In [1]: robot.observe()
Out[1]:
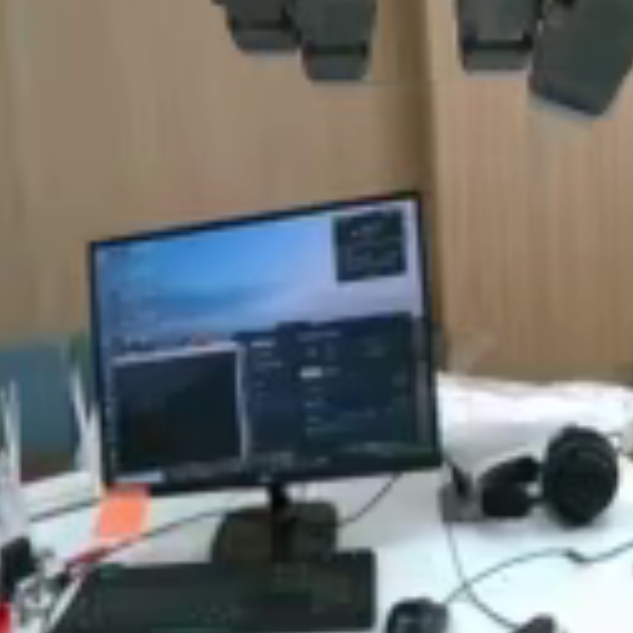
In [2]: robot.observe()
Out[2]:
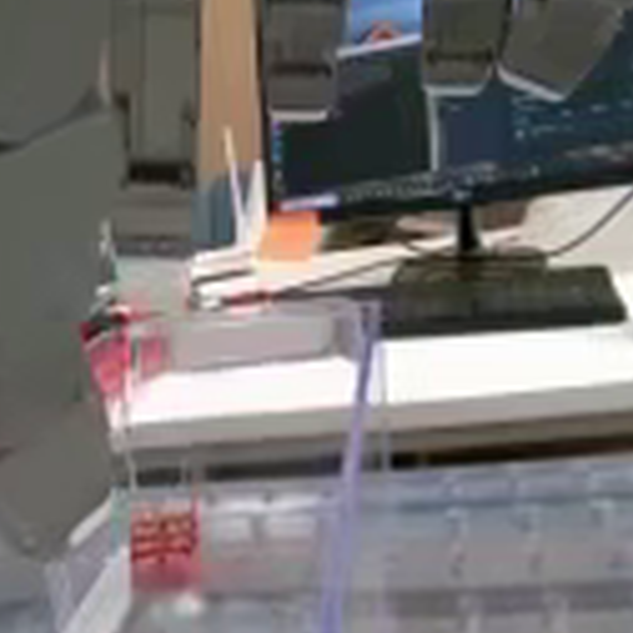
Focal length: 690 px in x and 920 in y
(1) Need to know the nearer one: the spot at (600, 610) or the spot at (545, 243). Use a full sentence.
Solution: Of the spot at (545, 243) and the spot at (600, 610), the one nearer the lens is the spot at (600, 610).
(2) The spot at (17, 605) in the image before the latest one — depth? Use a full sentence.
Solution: From the look of it, the spot at (17, 605) in the image before the latest one is 39.1in from the camera.
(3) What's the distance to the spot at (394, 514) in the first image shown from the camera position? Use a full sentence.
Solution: From the lens, the spot at (394, 514) in the first image shown is about 44.9in away.
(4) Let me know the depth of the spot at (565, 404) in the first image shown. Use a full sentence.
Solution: The distance between the camera and the spot at (565, 404) in the first image shown comes out to 46.2in.
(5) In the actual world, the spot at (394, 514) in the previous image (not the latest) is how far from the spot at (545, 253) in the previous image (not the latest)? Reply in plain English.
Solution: Straight-line distance, the spot at (394, 514) in the previous image (not the latest) to the spot at (545, 253) in the previous image (not the latest): 66.9in.
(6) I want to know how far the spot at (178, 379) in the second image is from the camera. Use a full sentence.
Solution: The spot at (178, 379) in the second image is at a depth of 10.6in.
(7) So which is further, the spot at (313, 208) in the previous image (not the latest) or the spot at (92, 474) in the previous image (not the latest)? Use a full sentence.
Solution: Seen from the camera, of the spot at (313, 208) in the previous image (not the latest) and the spot at (92, 474) in the previous image (not the latest) the further one is the spot at (92, 474) in the previous image (not the latest).
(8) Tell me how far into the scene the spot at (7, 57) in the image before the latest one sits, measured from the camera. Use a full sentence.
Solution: The scene depth at the spot at (7, 57) in the image before the latest one is 102.7in.
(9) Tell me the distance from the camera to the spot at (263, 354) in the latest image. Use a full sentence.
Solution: The camera sees the spot at (263, 354) in the latest image at a depth of 10.4in.
